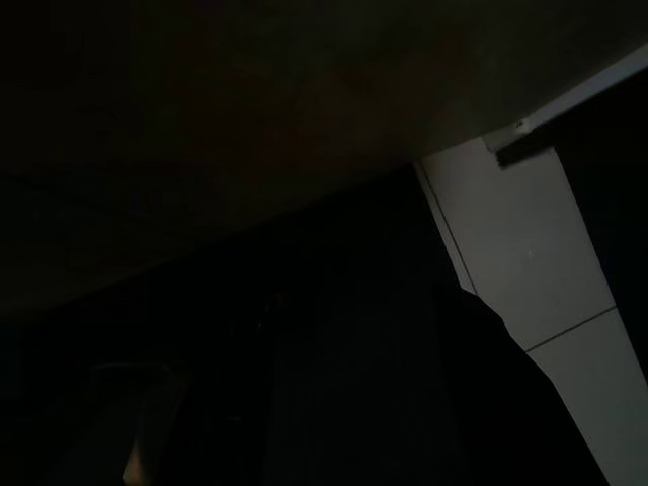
Query: How far into the scene is the spot at pixel (440, 216), counting from the camera, in m? Return JSON.
Result: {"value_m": 0.722}
Query: How far into the scene is the spot at pixel (516, 144), counting from the camera, in m? Return JSON.
Result: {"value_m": 0.718}
Query: How far into the scene is the spot at pixel (616, 345), counting from the camera, in m? Return JSON.
Result: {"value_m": 0.749}
